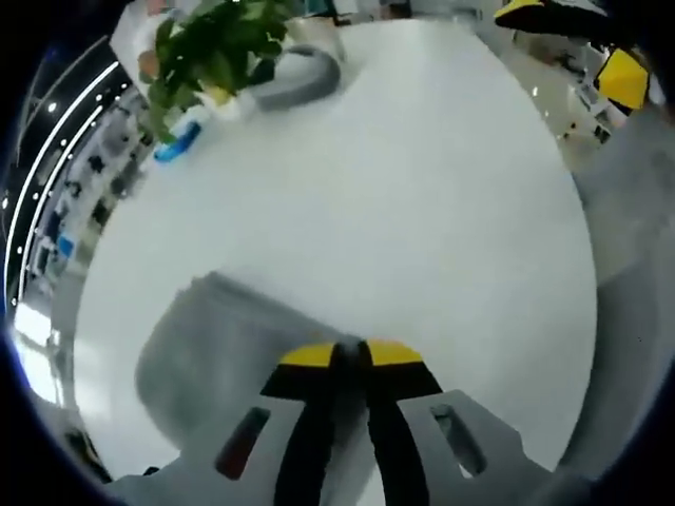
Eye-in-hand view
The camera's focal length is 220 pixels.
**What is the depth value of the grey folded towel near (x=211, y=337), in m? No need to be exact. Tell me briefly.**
That's 0.14 m.

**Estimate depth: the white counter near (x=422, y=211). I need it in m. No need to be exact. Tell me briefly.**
0.17 m, roughly.

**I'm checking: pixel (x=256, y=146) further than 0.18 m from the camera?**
yep

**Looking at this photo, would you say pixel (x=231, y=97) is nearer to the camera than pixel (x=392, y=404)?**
nope

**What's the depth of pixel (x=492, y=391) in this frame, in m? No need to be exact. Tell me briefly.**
That's 0.10 m.

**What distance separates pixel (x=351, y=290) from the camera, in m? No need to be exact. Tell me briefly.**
I'd estimate 0.16 m.

